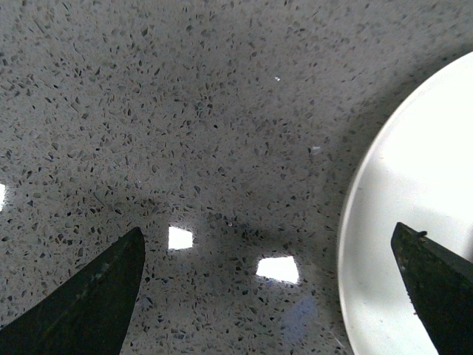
Seen from the wrist camera, the plate at pixel [412, 180] sits off the gripper axis vertically, at 0.2 centimeters up.
The approach-axis offset between the TCP and the plate at pixel [412, 180] is 3.4 centimeters.
The lateral correction needed for the plate at pixel [412, 180] is to the right.
